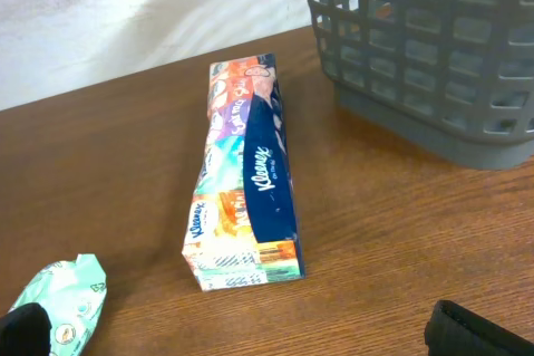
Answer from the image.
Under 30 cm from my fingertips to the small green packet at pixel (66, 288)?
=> yes
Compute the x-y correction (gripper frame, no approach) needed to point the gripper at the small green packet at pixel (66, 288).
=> left 12.5 cm / down 9.1 cm
